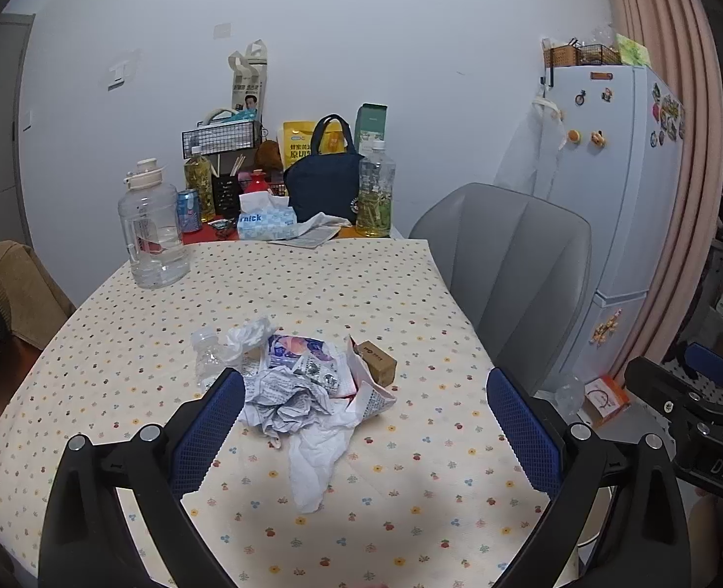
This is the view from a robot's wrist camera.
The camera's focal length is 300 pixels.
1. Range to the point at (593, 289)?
Around 86.3 cm.
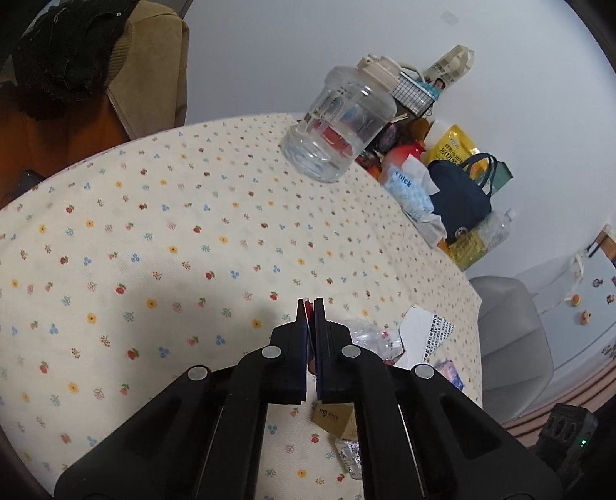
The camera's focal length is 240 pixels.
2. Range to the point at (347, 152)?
Around 34.3 cm.
